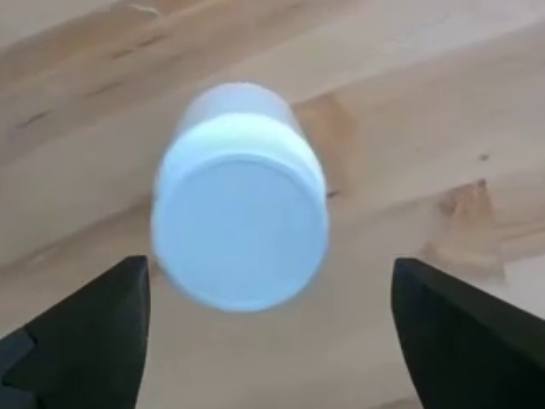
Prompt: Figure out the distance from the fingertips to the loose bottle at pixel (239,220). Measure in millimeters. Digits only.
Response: 15

